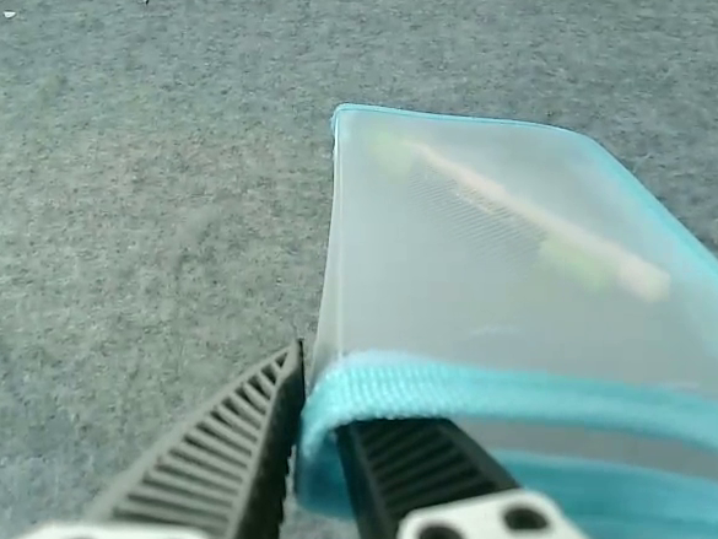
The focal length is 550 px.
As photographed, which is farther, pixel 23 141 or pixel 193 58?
pixel 193 58

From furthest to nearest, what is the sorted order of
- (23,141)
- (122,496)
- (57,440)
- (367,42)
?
1. (367,42)
2. (23,141)
3. (57,440)
4. (122,496)

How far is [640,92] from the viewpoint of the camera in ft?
1.053

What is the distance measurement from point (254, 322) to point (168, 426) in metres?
0.054

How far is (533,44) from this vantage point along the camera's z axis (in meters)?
0.360

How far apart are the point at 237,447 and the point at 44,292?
0.704 ft

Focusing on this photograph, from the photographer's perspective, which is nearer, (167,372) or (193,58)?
(167,372)

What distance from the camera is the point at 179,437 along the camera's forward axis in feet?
0.315

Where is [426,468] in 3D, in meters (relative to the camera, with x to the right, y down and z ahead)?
(0.011, 0.032, 0.090)

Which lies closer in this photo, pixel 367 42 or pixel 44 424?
pixel 44 424

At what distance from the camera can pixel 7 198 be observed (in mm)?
308

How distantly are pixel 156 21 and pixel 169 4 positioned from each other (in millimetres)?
25

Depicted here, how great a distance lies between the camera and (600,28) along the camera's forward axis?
1.196 ft

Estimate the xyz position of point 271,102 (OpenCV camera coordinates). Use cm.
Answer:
(-5.4, -10.4, 34.4)

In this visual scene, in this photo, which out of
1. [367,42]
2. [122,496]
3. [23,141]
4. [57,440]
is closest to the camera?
[122,496]

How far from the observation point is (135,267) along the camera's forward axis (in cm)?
27.1

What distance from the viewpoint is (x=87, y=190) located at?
307 millimetres

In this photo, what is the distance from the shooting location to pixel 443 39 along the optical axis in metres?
0.373

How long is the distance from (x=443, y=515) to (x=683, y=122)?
304 millimetres

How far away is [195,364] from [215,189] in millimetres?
106

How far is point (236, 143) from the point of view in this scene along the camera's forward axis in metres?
0.322

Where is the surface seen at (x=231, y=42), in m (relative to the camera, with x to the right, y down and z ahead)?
(-0.090, -0.160, 0.391)
